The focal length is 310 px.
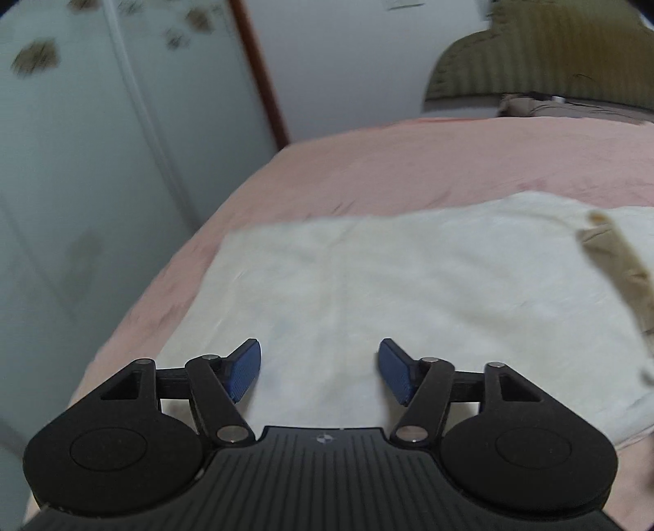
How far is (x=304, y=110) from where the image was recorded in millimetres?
1402

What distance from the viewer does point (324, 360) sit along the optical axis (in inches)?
6.09

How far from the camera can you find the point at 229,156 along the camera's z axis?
1.090m

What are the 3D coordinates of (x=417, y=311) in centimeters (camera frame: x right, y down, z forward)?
(5.5, 2.2, 17.4)

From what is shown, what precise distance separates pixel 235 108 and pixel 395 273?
1249 mm

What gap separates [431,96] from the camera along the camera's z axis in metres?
1.186

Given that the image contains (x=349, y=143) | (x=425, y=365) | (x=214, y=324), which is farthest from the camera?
(x=349, y=143)

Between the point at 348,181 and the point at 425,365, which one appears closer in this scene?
the point at 425,365

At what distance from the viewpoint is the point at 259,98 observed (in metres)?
1.331

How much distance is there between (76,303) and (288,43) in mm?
1443

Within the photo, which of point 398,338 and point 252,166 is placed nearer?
point 398,338

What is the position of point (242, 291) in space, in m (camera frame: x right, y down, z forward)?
(-0.061, 0.013, 0.223)

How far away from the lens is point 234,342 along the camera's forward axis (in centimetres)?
17.6

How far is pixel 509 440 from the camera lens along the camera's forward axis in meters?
0.053

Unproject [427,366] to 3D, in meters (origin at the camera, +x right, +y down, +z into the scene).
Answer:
(0.036, 0.032, 0.099)

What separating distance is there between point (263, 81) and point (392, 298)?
5.000 ft

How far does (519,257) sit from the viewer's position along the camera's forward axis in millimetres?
190

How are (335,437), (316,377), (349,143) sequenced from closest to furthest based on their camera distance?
1. (335,437)
2. (316,377)
3. (349,143)

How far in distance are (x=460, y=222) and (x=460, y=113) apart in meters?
1.343

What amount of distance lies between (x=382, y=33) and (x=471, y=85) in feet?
1.583

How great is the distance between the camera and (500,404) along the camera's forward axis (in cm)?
6.7

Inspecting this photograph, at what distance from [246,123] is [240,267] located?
1.213 meters

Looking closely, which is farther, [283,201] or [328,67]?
[328,67]
